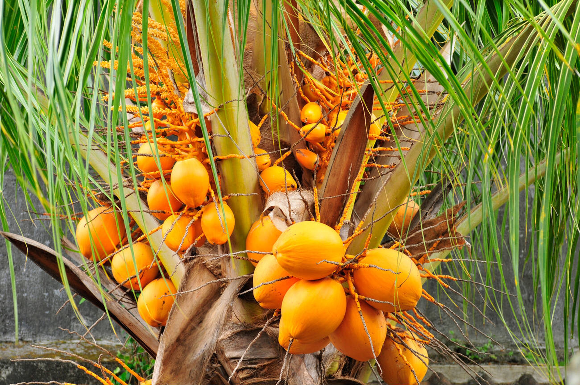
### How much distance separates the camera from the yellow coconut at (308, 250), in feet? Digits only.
6.0

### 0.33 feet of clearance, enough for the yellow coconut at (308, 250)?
No

